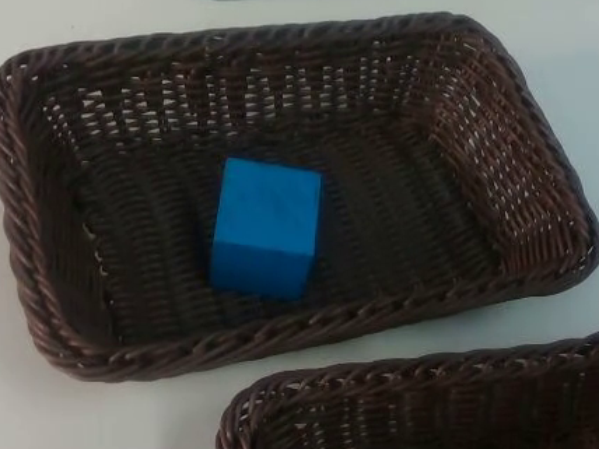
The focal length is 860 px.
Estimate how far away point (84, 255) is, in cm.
44.3
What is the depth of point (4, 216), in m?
0.394
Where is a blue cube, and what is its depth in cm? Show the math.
Pixel: (265, 230)
Edges: (256, 295), (276, 165)
Size in pixels = √((276 − 256)² + (295 − 165)²) = 132 px
Real size ≈ 6.9 cm
Depth = focal length × real size / size in pixels = 860 × 6.9 / 132 = 45.0 cm
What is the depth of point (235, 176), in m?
0.428
